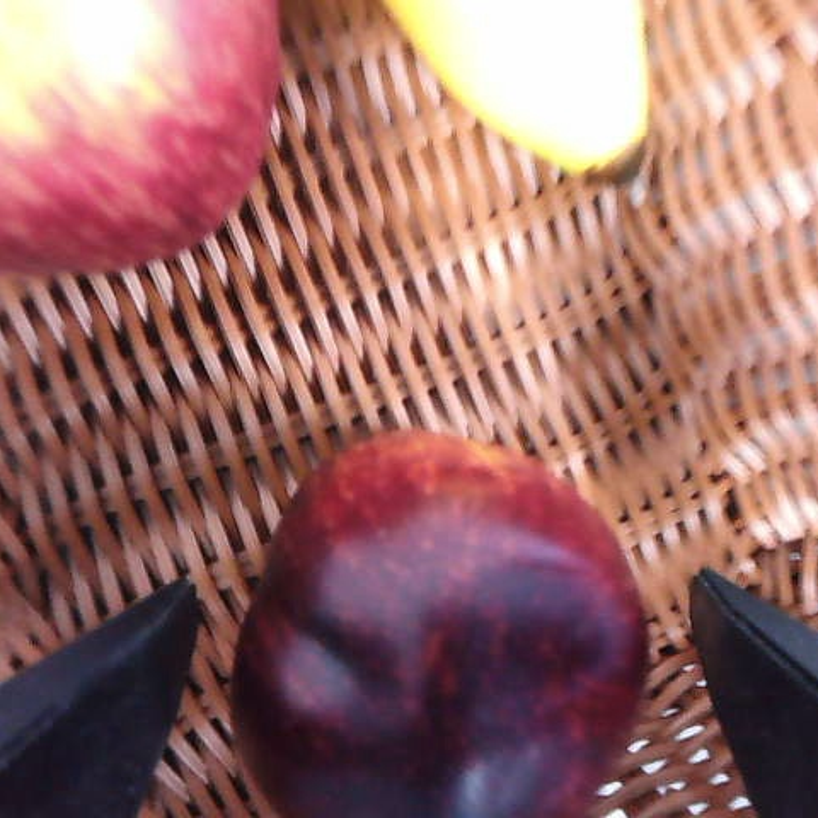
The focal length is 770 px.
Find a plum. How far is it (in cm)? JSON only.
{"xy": [443, 633], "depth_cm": 9.2}
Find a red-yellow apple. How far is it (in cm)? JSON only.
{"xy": [62, 120], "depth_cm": 8.6}
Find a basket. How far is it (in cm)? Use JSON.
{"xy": [486, 307], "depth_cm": 15.4}
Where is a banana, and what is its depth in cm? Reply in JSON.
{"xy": [546, 70], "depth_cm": 12.2}
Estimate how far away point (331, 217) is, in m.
0.149
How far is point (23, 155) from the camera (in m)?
0.087
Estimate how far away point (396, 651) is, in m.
0.091
